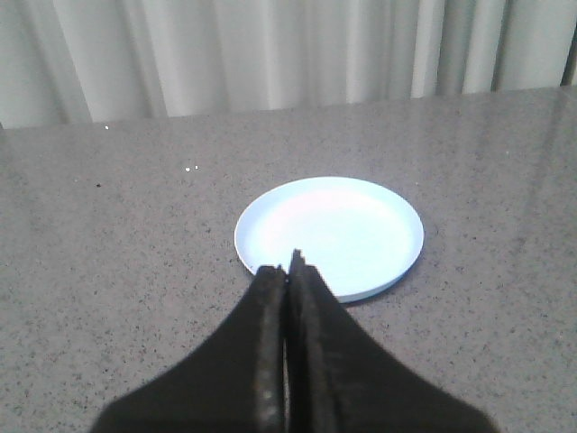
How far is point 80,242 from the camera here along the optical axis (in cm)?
48.3

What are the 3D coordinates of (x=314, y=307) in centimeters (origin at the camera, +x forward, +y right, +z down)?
(9.4, 0.5, 2.4)

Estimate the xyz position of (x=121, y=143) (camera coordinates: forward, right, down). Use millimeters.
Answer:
(678, -256, -80)

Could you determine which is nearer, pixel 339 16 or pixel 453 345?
pixel 453 345

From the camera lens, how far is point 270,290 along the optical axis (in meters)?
0.10

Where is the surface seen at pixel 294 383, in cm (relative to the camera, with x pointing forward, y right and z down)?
(9.2, 0.1, 3.9)

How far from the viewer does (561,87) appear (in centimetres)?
71.8

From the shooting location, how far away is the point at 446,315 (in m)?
0.36

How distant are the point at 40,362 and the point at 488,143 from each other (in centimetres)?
55.5

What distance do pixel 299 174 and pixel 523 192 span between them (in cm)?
25.6

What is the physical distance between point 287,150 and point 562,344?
395 mm

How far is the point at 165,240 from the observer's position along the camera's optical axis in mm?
474

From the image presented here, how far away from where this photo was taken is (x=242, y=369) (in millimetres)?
69

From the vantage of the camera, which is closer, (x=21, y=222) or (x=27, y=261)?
(x=27, y=261)

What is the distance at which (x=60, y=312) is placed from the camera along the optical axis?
40.1 cm

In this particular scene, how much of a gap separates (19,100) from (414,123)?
0.64 metres

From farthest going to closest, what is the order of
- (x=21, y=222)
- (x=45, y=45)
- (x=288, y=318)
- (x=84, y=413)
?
1. (x=45, y=45)
2. (x=21, y=222)
3. (x=84, y=413)
4. (x=288, y=318)

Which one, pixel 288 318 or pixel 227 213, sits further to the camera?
pixel 227 213

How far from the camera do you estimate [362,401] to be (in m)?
0.06

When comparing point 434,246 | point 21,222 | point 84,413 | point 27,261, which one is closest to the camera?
point 84,413

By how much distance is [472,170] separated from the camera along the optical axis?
0.54 meters

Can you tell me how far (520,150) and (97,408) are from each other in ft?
1.77

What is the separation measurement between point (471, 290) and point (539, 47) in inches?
20.26
